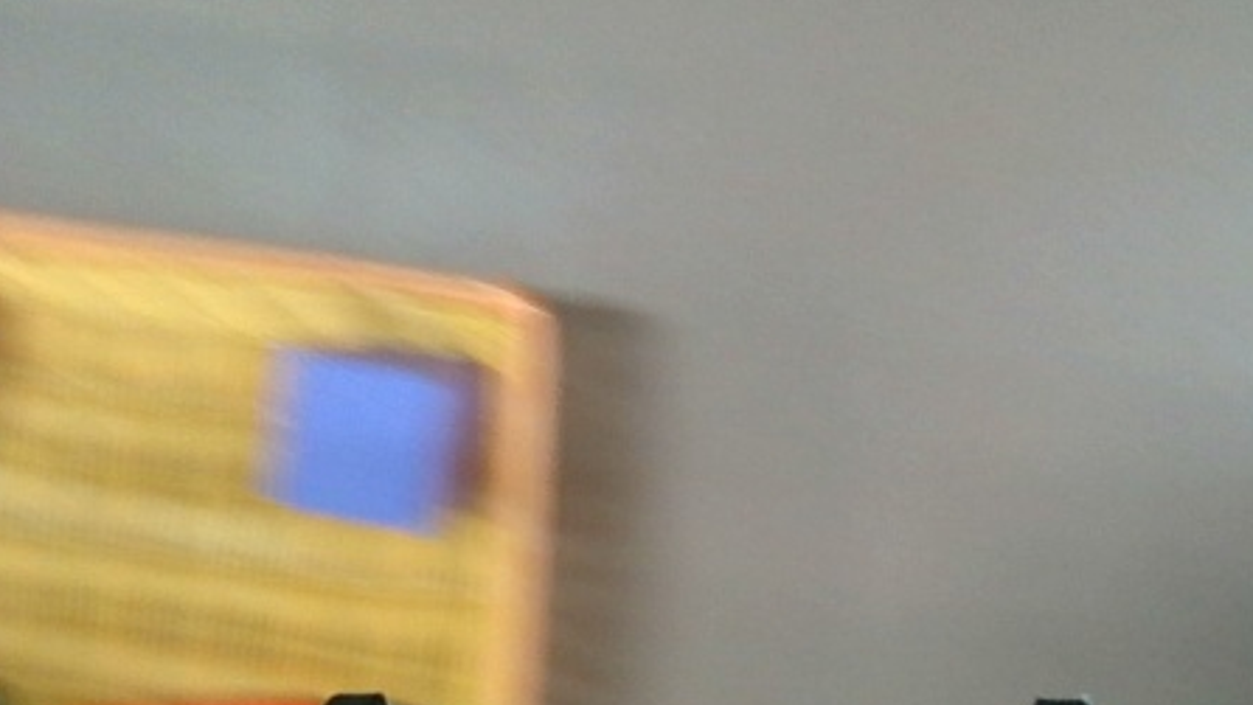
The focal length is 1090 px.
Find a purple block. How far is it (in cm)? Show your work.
Location: (372, 431)
Edge pixels: (273, 433), (469, 448)
Size in the image = sqrt((469 - 273)^2 + (448 - 433)^2) = 197 px
Physical size ≈ 7.2 cm
Distance from the camera = focal length * physical size / size in the image = 1090 * 7.2 / 197 = 39.8 cm
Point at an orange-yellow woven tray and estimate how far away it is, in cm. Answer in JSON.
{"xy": [91, 557], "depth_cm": 48.3}
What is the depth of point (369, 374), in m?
0.405
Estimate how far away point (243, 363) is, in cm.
47.2
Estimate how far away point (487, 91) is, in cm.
46.3
